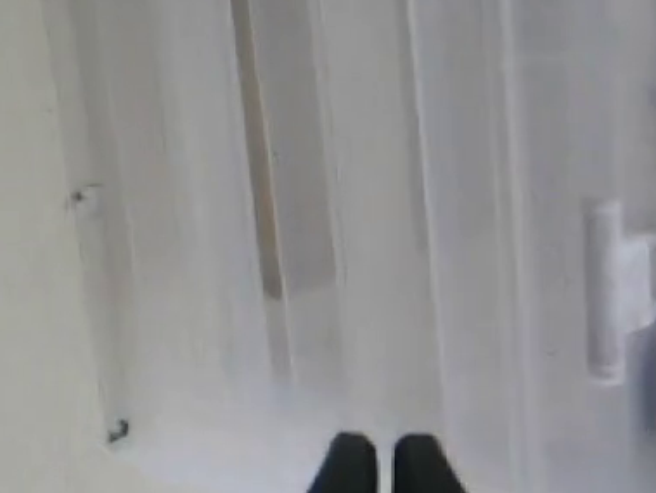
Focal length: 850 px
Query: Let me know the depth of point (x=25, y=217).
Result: 268 millimetres
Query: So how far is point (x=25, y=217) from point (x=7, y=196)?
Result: 8 millimetres
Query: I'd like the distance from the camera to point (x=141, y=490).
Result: 295 millimetres
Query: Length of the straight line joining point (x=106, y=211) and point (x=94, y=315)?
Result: 34 millimetres
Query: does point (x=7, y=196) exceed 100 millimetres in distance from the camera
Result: yes
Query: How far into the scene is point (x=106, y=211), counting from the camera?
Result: 286 millimetres
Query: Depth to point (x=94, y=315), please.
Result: 283 millimetres
